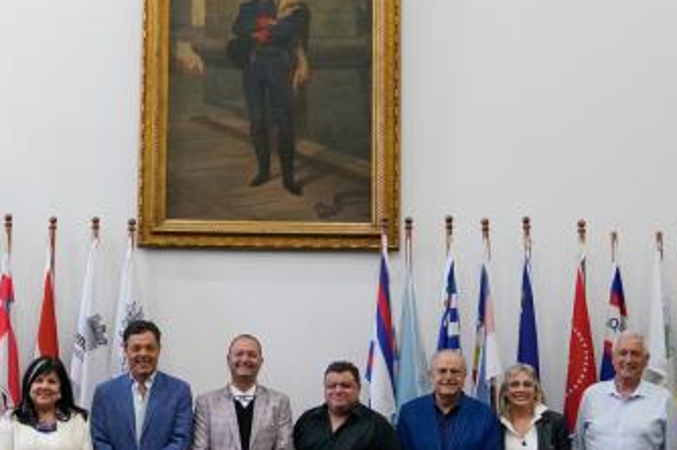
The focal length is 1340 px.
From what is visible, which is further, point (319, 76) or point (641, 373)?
point (319, 76)

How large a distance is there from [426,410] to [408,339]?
2.95 feet

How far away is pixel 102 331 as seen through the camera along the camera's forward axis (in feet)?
20.9

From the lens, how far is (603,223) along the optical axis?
657 cm

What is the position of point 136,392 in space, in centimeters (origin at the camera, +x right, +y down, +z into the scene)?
(-83, 69, 547)

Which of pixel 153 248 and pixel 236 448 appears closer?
pixel 236 448

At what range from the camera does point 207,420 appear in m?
5.41

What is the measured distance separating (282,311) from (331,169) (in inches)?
28.5

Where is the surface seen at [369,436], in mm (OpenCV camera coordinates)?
(121, 829, 5252)

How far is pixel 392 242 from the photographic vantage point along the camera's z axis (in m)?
6.46

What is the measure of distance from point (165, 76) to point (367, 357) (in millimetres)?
1675

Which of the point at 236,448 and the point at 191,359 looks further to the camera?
the point at 191,359

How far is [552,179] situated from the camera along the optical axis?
21.6 feet

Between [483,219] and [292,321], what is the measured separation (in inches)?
41.1

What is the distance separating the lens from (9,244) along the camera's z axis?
21.0 ft

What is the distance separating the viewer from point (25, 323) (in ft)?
21.0

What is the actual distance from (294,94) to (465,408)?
6.33 feet

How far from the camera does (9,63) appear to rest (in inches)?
257

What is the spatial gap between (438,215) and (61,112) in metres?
1.90

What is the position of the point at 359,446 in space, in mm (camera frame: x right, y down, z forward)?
(81, 864, 5226)

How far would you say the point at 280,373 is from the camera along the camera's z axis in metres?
6.39
